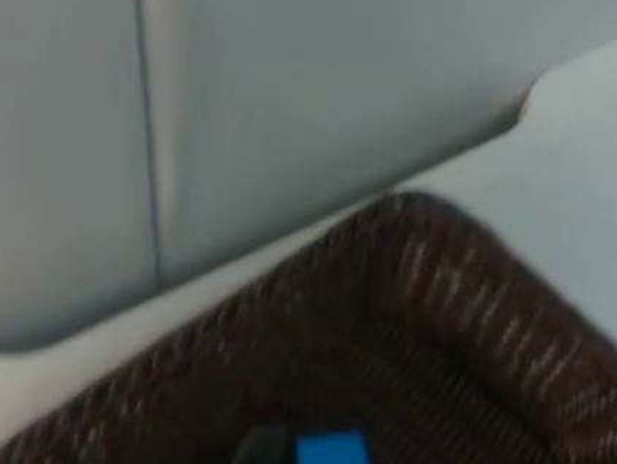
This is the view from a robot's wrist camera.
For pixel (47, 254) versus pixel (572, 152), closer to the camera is pixel (47, 254).
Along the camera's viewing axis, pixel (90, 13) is 12.9 in out.
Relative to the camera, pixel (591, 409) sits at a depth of 16.9 in.
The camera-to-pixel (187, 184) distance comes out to 18.1 in.
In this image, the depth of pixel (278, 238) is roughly 22.7 in.
